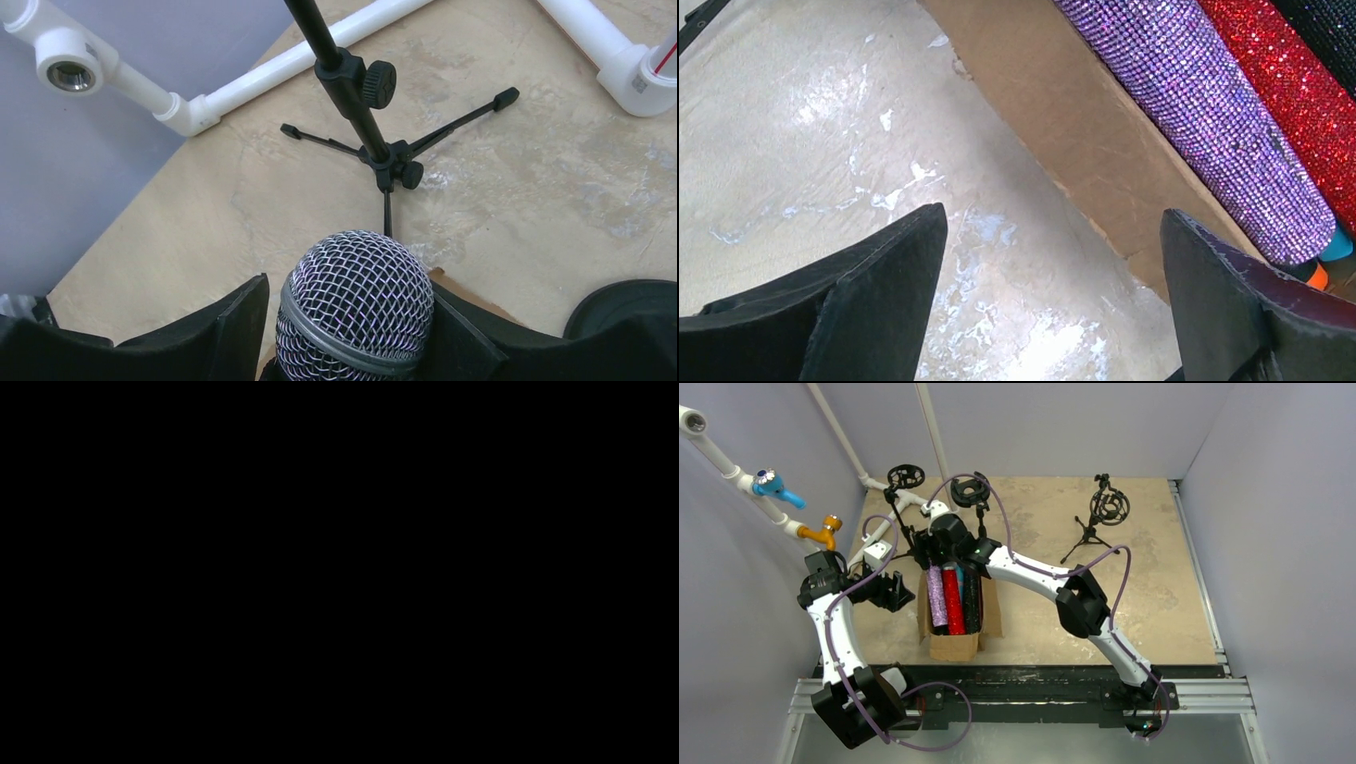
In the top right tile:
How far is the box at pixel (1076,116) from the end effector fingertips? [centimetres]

Looks like 5.5 cm.

